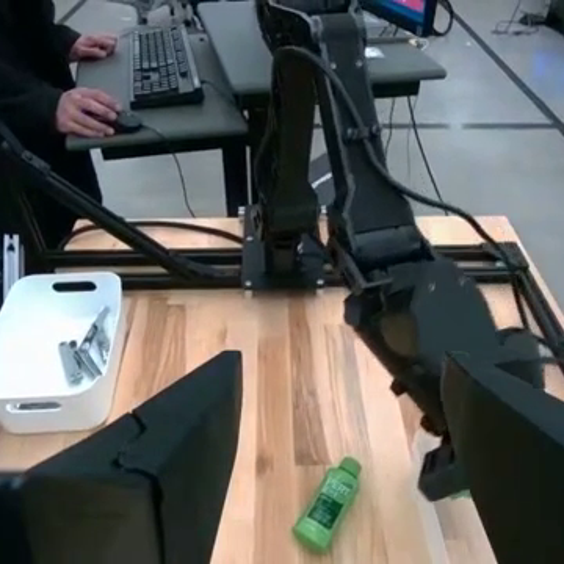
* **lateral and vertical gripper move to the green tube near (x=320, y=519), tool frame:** 1.3 cm to the right, then 33.5 cm down.
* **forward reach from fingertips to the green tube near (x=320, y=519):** 29.1 cm.
